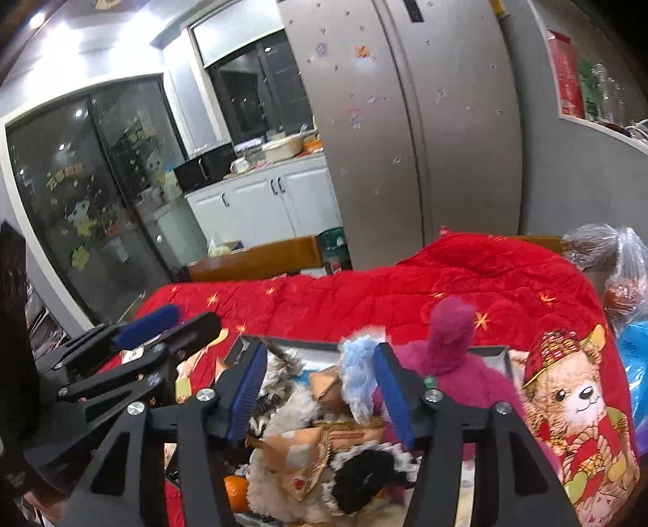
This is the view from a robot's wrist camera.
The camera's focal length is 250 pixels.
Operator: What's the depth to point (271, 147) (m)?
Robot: 1.496 m
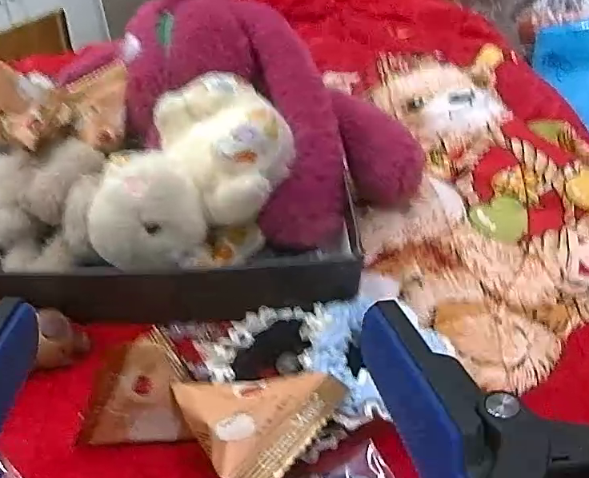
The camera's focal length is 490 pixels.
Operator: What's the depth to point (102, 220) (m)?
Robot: 0.200 m
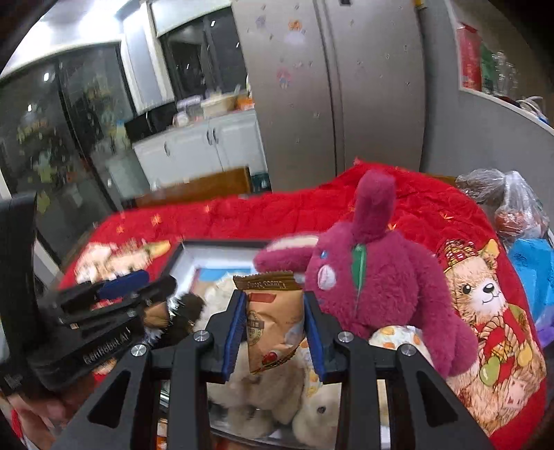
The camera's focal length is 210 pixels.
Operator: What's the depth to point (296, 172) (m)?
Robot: 1.163 m
